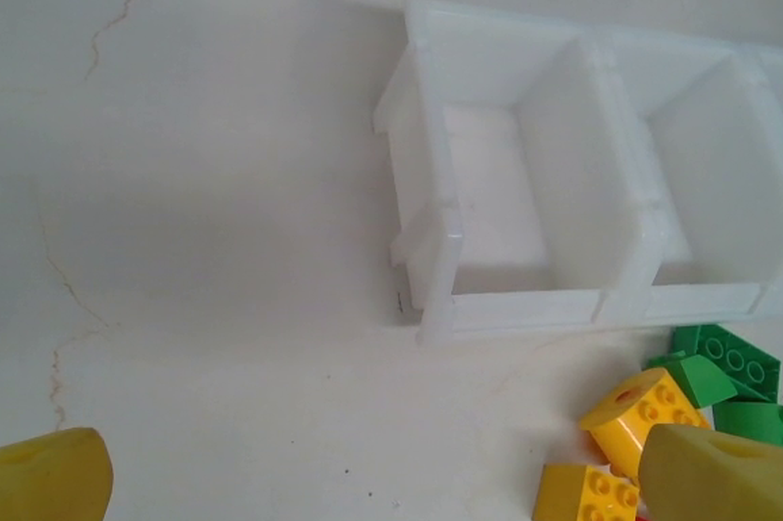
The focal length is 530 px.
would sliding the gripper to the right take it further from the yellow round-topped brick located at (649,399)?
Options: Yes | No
No
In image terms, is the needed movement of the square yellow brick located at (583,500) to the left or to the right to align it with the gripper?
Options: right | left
left
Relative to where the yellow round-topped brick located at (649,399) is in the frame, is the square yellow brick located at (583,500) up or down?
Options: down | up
down
